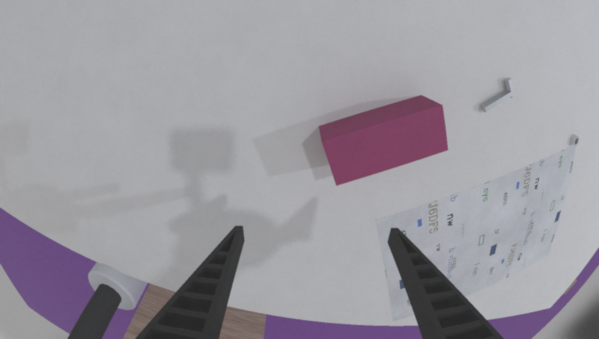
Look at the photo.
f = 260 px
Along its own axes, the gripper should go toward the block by 4.8 centimeters right and 3.2 centimeters up.
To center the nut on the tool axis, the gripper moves 32.8 centimeters right and 3.7 centimeters up.
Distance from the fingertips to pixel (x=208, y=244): 18.1 centimeters.
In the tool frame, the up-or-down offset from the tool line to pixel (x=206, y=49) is 9.5 centimeters up.
